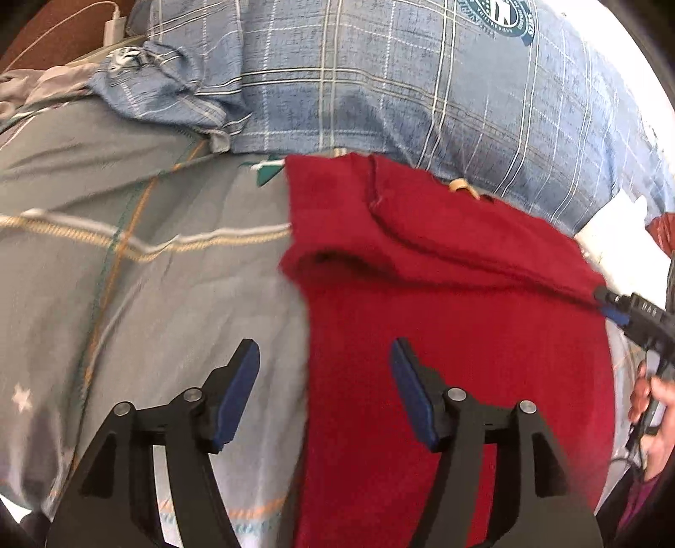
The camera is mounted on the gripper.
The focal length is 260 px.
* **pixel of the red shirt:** (456, 337)
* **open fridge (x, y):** no open fridge in this image
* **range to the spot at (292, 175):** 20.8 cm
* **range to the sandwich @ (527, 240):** not in view
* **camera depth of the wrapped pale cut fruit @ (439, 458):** not in frame
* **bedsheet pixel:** (127, 295)
